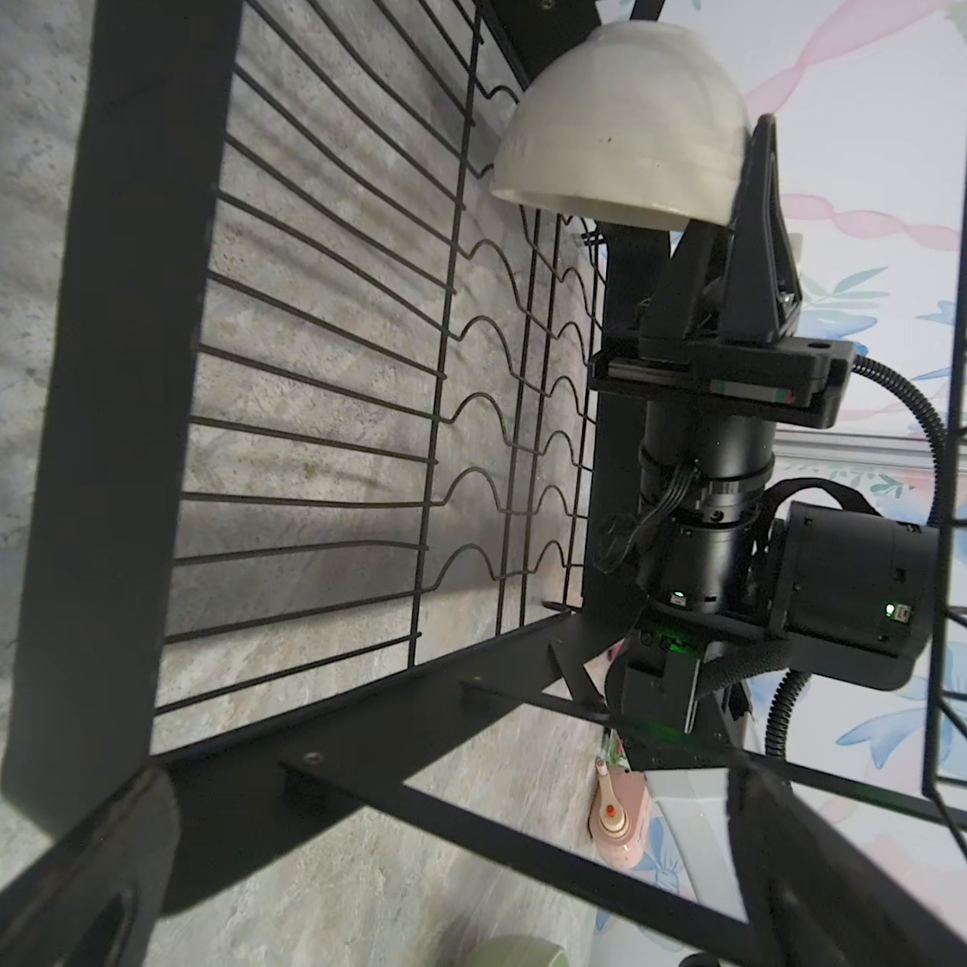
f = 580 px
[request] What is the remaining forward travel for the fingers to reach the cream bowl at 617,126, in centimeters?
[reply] Close to 18.8 centimeters.
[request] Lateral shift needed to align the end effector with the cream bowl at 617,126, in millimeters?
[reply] 62 millimeters to the right, roughly.
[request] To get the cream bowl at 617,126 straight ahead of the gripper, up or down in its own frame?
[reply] It's up in the gripper's frame.
